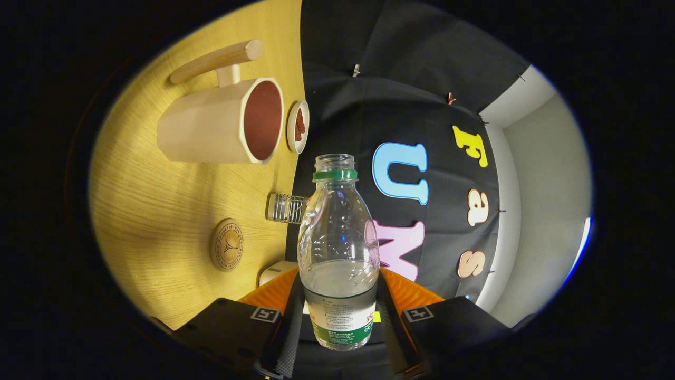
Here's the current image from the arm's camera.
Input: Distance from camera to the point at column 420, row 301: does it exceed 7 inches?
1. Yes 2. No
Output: 2.
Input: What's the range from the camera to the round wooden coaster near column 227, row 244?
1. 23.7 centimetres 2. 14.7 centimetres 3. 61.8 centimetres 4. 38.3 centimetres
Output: 1.
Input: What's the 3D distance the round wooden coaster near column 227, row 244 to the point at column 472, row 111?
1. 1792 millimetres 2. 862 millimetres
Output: 1.
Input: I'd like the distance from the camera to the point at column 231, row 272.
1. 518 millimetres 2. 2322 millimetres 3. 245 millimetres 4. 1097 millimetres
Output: 3.
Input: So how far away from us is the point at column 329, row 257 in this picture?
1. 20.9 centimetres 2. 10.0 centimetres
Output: 2.
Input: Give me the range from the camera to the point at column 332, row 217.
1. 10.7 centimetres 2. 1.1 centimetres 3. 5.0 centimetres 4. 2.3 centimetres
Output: 1.
